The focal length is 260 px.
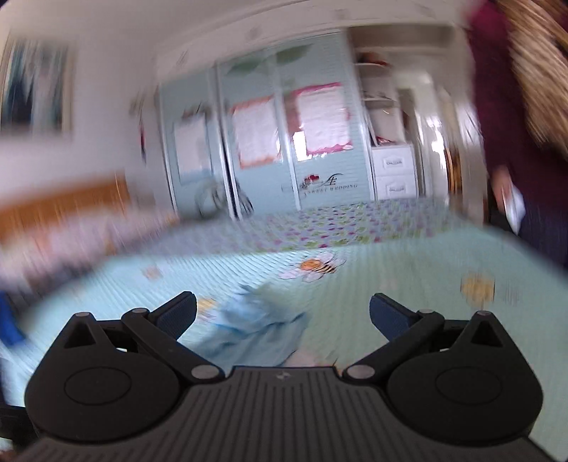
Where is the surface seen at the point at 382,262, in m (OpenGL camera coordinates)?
(0.235, -0.072, -0.599)

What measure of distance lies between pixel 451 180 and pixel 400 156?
1.140 m

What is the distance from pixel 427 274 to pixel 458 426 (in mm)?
521

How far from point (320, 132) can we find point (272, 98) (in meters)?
0.556

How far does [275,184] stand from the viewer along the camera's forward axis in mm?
2493

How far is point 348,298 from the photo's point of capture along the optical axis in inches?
18.81

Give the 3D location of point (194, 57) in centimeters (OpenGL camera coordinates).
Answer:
(-93.7, 183.1, -225.8)

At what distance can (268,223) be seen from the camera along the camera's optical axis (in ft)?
4.226

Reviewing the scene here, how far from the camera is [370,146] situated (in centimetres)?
218.1

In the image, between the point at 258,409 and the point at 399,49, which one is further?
the point at 399,49

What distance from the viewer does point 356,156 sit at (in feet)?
7.345

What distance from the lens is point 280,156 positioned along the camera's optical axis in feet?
7.912

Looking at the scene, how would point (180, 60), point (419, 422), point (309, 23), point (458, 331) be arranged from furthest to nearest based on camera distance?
point (180, 60) → point (309, 23) → point (458, 331) → point (419, 422)

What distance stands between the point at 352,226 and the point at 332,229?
0.077 metres

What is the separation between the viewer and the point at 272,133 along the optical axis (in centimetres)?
236.6

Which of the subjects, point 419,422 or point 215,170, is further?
point 215,170

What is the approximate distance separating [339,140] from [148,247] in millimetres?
1780

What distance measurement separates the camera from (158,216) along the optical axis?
1643 mm

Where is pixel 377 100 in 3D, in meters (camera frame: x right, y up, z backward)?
(0.945, 1.322, -2.329)

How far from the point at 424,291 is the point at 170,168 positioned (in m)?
2.783

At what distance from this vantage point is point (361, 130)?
216.5 cm

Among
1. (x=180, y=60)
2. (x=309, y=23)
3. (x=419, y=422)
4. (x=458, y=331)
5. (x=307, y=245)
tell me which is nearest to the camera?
(x=419, y=422)

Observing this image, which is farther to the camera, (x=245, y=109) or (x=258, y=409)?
(x=245, y=109)
